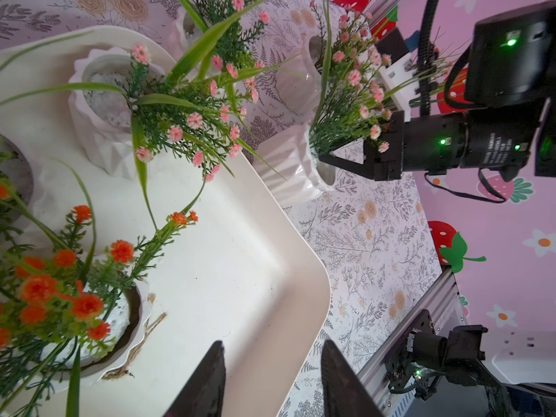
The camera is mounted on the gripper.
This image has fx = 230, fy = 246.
Q1. Find the distance between the potted gypsophila at (290,169) and the camera. No need to be exact.
A1. The estimated depth of the potted gypsophila at (290,169) from the camera is 28 cm.

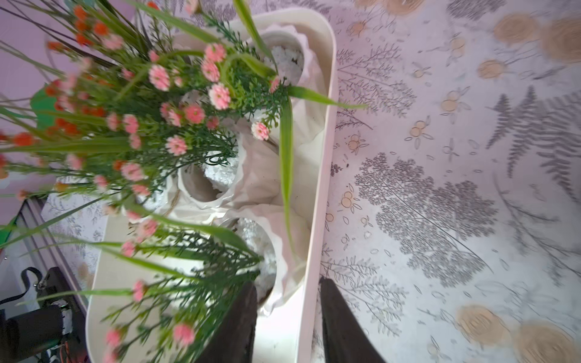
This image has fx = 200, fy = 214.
Q2. Find the distance between the mid-cluster pot at (204,189) and the camera. No need to be exact.
A2. The estimated depth of the mid-cluster pot at (204,189) from the camera is 22 cm.

